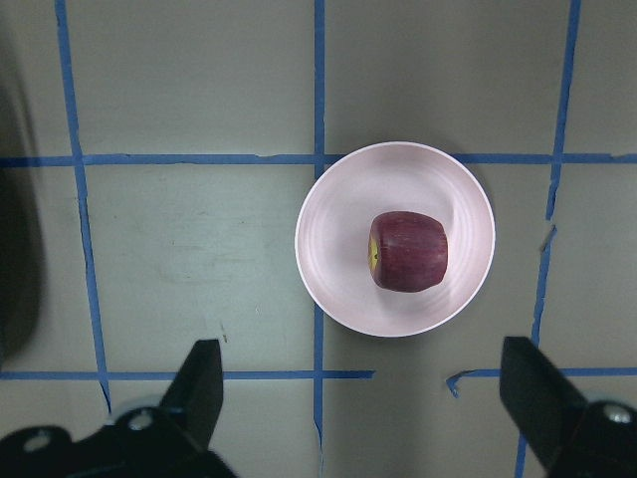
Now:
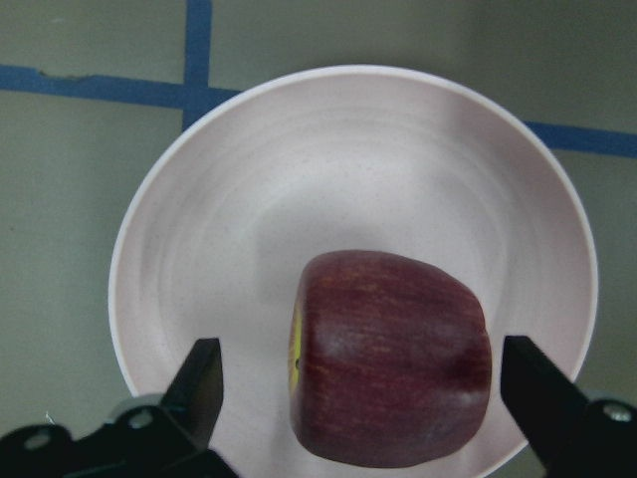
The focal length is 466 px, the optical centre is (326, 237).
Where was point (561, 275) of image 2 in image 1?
[479, 215]
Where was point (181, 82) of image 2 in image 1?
[313, 153]
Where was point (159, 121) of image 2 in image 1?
[305, 170]
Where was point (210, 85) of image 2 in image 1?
[325, 153]
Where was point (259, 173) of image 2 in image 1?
[348, 187]
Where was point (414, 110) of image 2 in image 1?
[409, 155]
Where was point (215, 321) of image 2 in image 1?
[333, 253]
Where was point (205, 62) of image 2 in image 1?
[322, 144]
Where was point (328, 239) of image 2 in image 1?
[379, 212]
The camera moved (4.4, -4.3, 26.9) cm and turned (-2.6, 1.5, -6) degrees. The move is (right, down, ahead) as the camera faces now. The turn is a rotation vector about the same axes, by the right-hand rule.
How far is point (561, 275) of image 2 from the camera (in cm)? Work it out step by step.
Same point in image 1: (479, 215)
Lens distortion: small
With the camera's turn undone = (479, 215) rotated by (2.6, -1.5, 6) degrees = (469, 209)
Disparity in x = 469 − 561 = -92 px
Pixels from centre = 469 − 326 = 143 px
Depth = (focal length × move right − pixels from centre × move ahead) / disparity = (466 × 4.4 − 143 × 26.9) / (-92) = (2050.4 − 3846.7) / (-92) = -1796.3 / (-92) = 19.5 cm
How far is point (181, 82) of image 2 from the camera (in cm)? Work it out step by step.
Same point in image 1: (313, 153)
Lens distortion: small
With the camera's turn undone = (313, 153) rotated by (2.6, -1.5, 6) degrees = (311, 129)
Disparity in x = 311 − 181 = 130 px
Pixels from centre = 311 − 326 = -15 px
Depth = (focal length × move right − pixels from centre × move ahead) / disparity = (466 × 4.4 − (-15) × 26.9) / 130 = (2050.4 − (-403.5)) / 130 = 2453.9 / 130 = 18.9 cm
